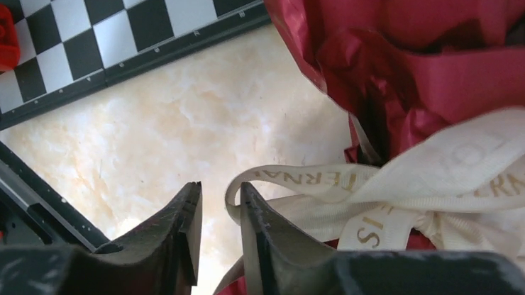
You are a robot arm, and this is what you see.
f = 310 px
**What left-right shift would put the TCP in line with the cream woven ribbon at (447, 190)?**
Right 3.3 in

